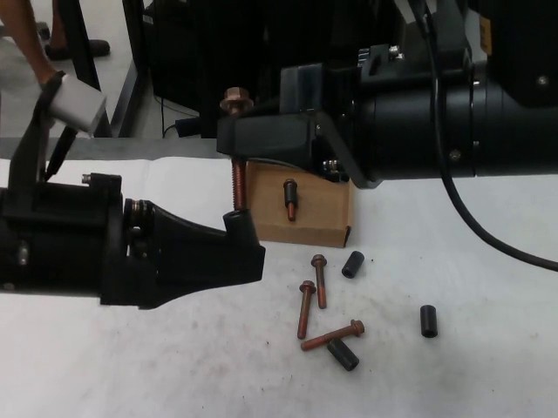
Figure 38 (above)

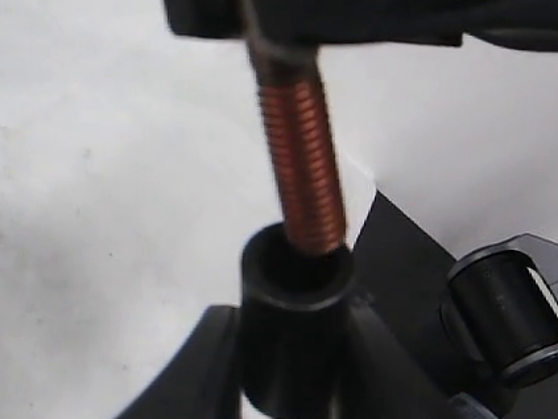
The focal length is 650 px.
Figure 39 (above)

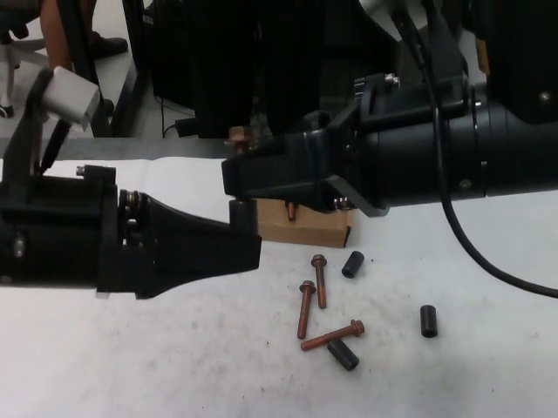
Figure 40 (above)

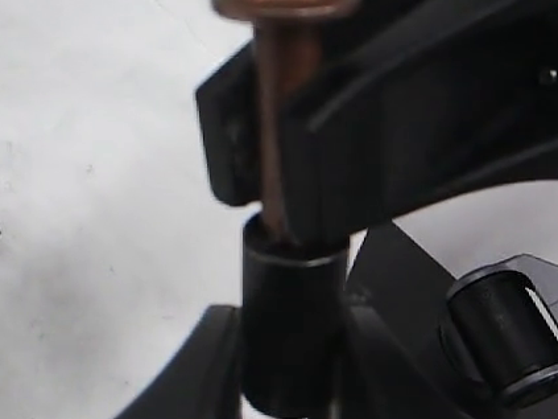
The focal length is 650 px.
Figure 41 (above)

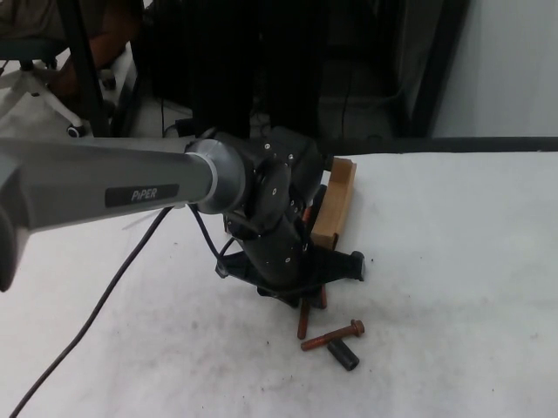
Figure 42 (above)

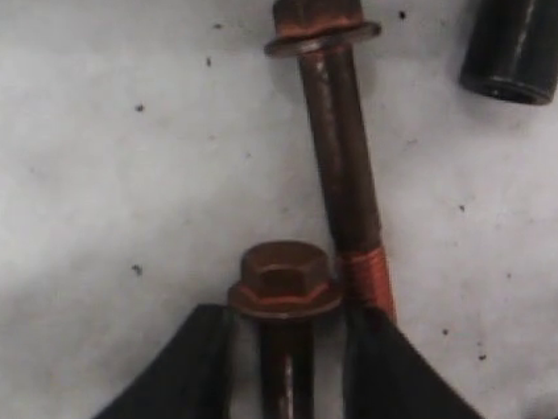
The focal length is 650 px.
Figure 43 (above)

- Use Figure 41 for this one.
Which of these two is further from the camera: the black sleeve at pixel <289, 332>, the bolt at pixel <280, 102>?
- The black sleeve is farther.
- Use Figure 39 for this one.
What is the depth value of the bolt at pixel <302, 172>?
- Estimated at 8.4 cm.
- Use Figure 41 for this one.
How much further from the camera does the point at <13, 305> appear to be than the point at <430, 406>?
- Roughly 32.1 cm farther from the camera.
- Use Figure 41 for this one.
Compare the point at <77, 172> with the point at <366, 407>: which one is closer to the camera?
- The point at <366, 407> is closer to the camera.
